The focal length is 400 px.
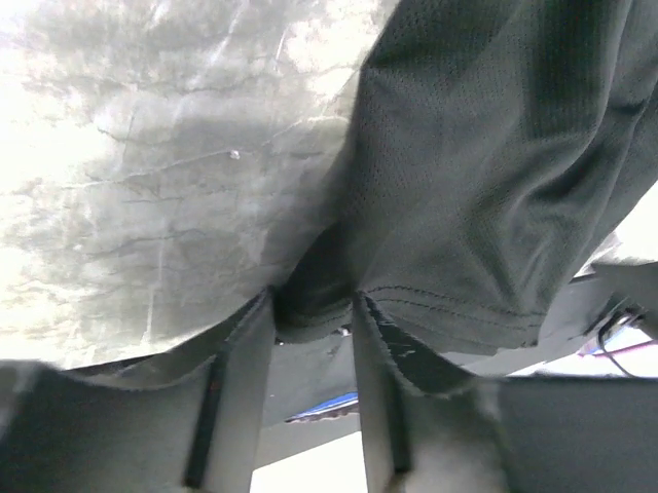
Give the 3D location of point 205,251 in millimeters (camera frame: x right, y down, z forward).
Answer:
(-37, 1, 121)

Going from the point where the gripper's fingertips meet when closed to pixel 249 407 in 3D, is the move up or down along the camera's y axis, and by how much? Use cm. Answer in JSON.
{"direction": "down", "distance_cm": 2.4}

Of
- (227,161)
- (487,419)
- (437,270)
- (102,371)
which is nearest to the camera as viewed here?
(487,419)

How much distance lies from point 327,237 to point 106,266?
0.223 feet

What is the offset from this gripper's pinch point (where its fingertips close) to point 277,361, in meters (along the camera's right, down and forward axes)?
(-0.016, 0.032, 0.028)

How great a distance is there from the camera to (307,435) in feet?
0.796

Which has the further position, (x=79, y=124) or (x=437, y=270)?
(x=437, y=270)

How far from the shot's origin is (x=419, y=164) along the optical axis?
127 mm

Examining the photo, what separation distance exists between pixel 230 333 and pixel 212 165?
4.3cm

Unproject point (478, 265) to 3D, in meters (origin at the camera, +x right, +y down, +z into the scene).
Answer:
(0.063, 0.007, 0.168)

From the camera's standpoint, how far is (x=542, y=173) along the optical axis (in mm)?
144

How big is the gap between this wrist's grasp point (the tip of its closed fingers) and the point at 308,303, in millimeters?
3

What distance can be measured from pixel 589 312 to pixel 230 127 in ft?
1.230

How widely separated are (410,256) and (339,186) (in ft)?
0.145

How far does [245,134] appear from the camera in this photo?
102mm

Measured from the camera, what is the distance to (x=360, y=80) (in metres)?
0.106

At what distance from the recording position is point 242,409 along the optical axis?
3.78 inches

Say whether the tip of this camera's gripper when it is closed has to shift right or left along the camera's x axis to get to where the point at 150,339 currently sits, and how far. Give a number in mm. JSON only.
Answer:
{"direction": "left", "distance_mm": 54}

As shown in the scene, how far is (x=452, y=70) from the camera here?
4.42 inches

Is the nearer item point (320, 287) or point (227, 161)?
point (227, 161)

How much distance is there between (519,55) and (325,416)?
0.651 feet

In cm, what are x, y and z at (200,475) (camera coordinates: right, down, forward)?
(-2.3, 4.0, 7.1)

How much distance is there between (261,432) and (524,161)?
180 mm

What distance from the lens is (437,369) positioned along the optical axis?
0.076 meters

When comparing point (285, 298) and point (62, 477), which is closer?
point (62, 477)

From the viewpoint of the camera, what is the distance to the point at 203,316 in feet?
0.460

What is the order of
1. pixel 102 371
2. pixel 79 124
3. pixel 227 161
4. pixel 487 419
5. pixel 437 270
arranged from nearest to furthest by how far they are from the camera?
pixel 487 419, pixel 79 124, pixel 227 161, pixel 102 371, pixel 437 270
